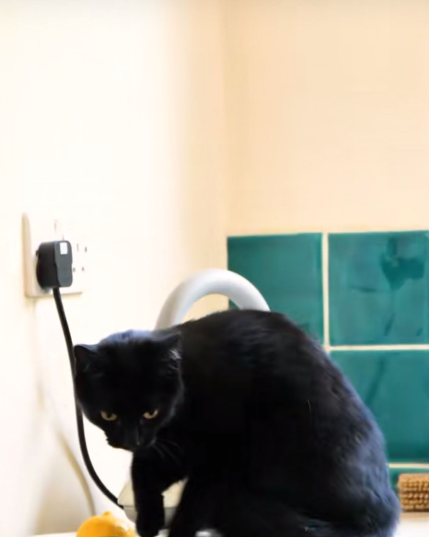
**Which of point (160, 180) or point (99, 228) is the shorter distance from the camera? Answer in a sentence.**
Looking at point (160, 180) and point (99, 228), what sits nearer the lens is point (99, 228).

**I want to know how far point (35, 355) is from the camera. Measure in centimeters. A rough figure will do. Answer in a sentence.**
From the lens, point (35, 355) is about 113 centimetres away.

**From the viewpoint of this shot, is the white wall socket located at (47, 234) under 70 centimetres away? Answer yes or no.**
no

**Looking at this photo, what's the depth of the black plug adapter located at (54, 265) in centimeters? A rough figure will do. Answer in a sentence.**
In this image, the depth of the black plug adapter located at (54, 265) is roughly 114 centimetres.

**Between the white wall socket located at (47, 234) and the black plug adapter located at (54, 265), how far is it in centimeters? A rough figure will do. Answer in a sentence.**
Measured in 3D, the distance from the black plug adapter located at (54, 265) to the white wall socket located at (47, 234) is 4 centimetres.

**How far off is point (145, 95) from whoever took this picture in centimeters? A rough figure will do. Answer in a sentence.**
The range from the camera to point (145, 95) is 145 centimetres.

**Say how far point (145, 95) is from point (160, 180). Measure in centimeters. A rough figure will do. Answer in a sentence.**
As the crow flies, point (145, 95) to point (160, 180) is 12 centimetres.

